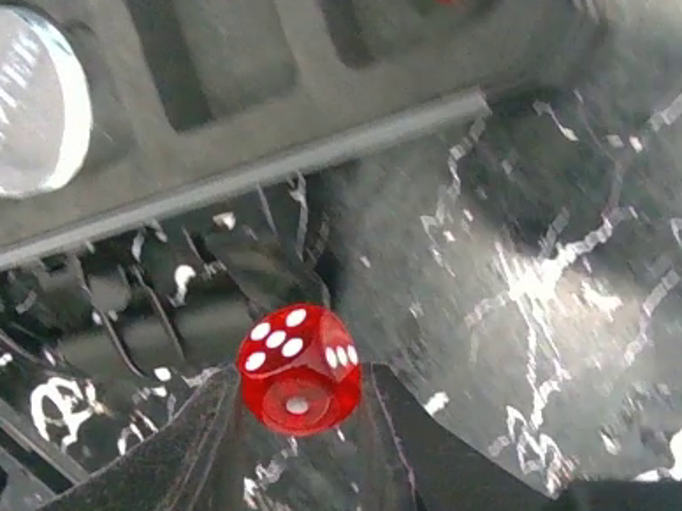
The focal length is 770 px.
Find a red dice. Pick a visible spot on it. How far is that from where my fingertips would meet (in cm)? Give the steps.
Where the fingertips would meet: at (304, 376), depth ~ 14.9 cm
Red dice: at (299, 359), depth ~ 13.4 cm
Ahead = object depth - fingertip depth = 13.4 - 14.9 = -1.5 cm
Right of the fingertips ~ -0.1 cm
Down from the fingertips ~ -0.5 cm
Straight-line distance = sqrt(ahead**2 + right**2 + down**2) = sqrt((-1.5)**2 + (-0.1)**2 + (-0.5)**2) = 1.6 cm
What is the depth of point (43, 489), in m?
0.359
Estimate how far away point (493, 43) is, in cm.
16.4
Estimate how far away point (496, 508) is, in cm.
7.5
